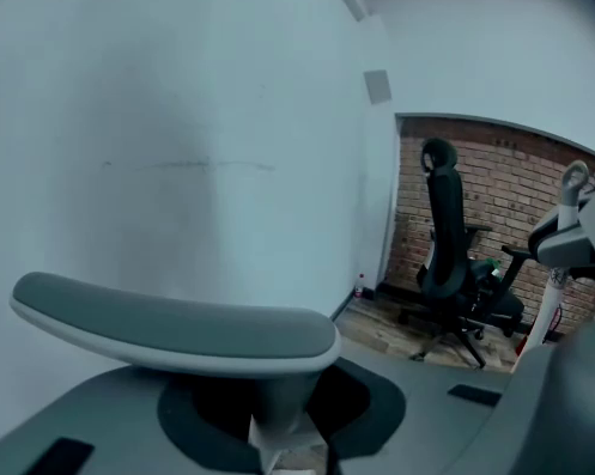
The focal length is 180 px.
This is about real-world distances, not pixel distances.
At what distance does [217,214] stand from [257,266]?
18.0 centimetres

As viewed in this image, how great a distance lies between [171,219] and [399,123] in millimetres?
1560

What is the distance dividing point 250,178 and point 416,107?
4.249ft

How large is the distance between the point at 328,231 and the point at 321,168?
0.891 ft

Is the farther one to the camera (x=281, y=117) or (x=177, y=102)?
(x=281, y=117)

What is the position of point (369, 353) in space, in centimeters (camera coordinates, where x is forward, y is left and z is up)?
(89.2, -42.3, -65.0)

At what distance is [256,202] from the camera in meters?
0.417

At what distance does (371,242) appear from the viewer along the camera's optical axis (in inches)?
52.47

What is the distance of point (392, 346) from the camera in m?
1.035

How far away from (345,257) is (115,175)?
1057mm

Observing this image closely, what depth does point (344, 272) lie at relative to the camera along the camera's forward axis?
109.7cm

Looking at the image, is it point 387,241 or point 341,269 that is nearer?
point 341,269

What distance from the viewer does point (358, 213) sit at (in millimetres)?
1136

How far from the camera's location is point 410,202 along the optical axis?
1.305 meters

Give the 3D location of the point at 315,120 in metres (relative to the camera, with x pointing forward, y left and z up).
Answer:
(0.574, -0.069, 0.406)

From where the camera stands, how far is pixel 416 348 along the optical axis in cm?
100.7

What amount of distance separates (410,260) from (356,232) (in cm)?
63.5

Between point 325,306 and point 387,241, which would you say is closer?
point 325,306

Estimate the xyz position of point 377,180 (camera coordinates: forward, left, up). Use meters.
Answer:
(1.215, -0.564, 0.404)

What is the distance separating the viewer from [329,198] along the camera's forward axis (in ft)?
2.454

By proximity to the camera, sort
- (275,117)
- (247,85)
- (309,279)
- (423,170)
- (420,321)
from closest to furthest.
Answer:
(247,85) → (275,117) → (309,279) → (423,170) → (420,321)

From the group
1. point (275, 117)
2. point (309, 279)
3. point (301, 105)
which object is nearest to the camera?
point (275, 117)

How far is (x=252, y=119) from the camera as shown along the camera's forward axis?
361mm
